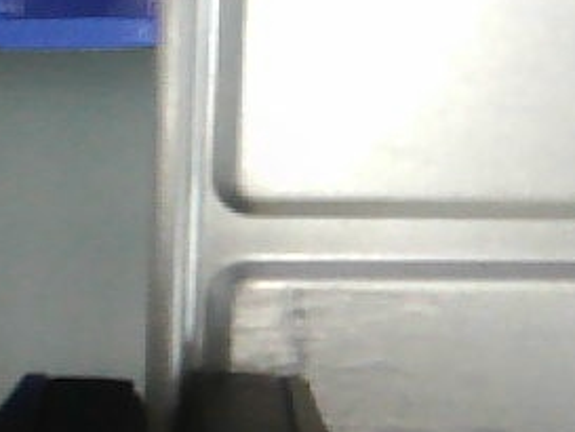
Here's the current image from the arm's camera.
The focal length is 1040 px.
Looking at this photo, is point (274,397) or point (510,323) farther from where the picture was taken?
point (510,323)
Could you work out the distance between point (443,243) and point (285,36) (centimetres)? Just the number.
3.2
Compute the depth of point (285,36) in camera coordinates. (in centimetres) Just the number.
12.0
